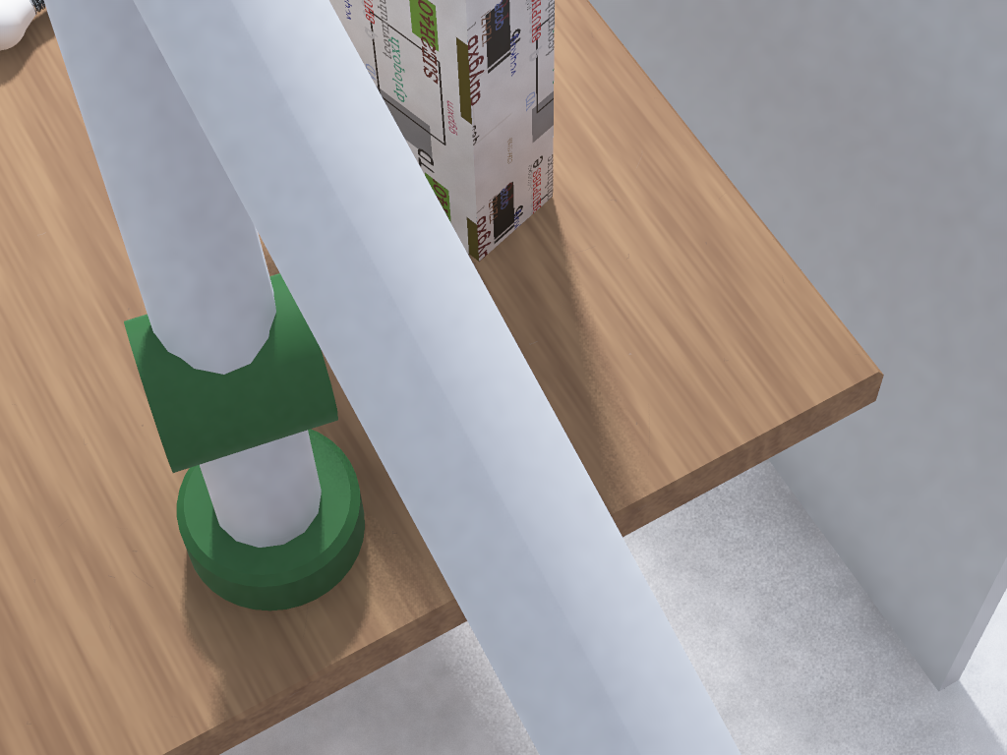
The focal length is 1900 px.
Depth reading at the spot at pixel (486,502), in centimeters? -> 50.4
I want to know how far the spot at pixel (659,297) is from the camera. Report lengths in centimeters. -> 95.9
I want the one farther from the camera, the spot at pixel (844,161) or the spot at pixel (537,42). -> spot at pixel (844,161)
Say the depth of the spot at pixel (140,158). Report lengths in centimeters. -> 66.6
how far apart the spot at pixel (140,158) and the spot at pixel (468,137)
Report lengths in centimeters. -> 24.7
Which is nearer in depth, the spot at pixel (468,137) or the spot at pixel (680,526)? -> spot at pixel (468,137)
